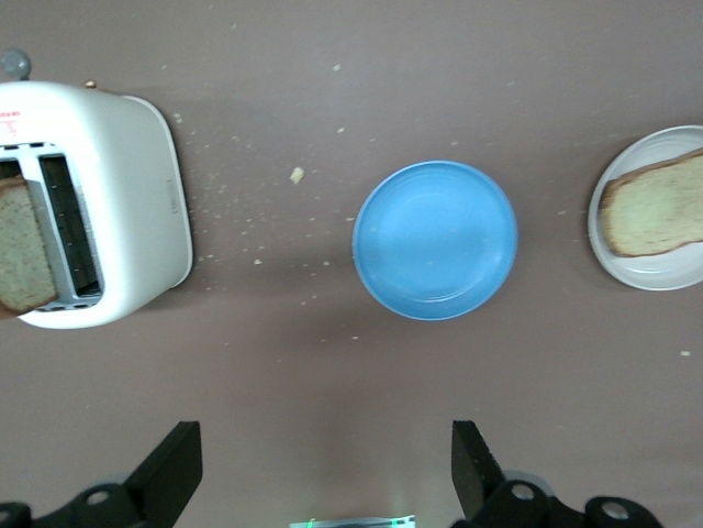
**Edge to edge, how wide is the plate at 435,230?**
Something like 20.0 cm.

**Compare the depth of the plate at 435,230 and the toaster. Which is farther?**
The plate is deeper.

